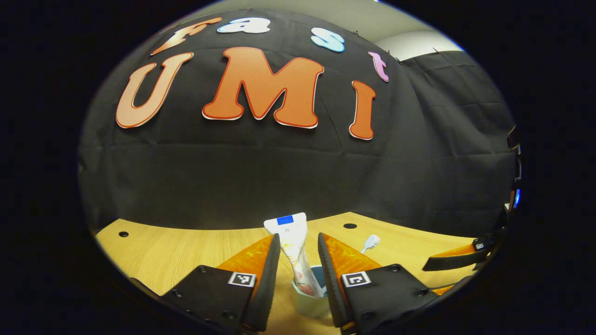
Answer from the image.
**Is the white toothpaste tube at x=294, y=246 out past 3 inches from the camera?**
Yes

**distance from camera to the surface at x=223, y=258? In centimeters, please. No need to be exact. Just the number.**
28

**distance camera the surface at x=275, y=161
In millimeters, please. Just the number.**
460

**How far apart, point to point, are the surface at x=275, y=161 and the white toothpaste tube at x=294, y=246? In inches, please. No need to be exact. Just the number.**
14

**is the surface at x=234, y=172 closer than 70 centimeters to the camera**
Yes

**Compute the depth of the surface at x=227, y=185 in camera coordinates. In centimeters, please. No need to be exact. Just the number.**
41

